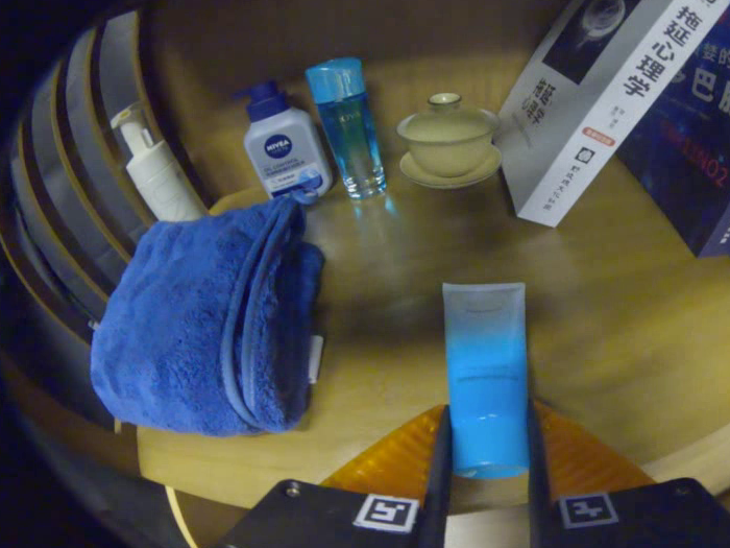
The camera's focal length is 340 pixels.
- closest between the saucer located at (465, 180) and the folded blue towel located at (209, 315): folded blue towel
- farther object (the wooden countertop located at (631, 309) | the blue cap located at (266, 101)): blue cap
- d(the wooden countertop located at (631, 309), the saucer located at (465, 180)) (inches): 7
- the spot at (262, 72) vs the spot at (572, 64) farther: spot at (262, 72)
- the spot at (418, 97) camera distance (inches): 11
